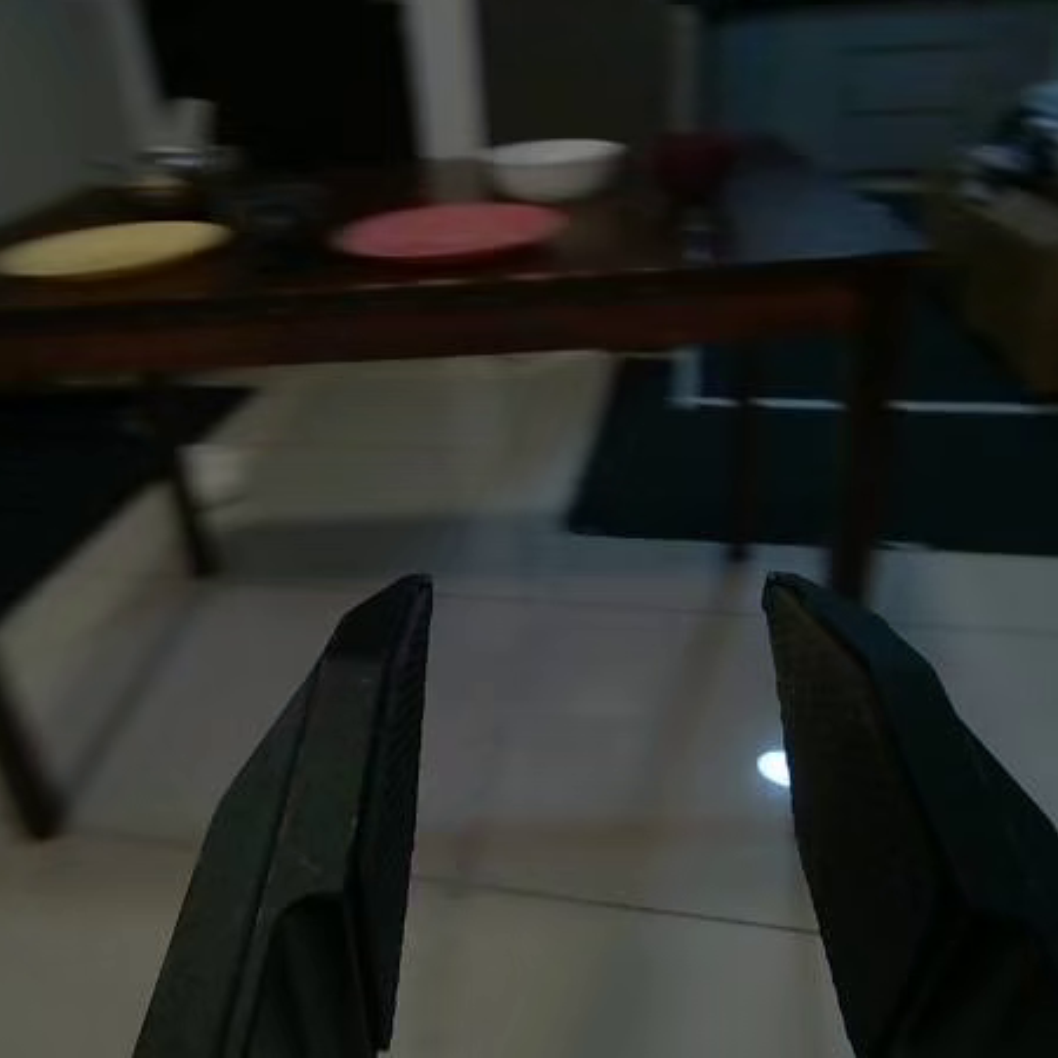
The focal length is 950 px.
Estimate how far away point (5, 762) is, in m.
1.074
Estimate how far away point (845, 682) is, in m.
0.086
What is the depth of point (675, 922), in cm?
94.1
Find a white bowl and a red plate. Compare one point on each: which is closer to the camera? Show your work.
White bowl: at (532, 170), depth ~ 97.0 cm
Red plate: at (412, 240), depth ~ 87.5 cm
Compare the depths: 87.5 < 97.0
Answer: red plate
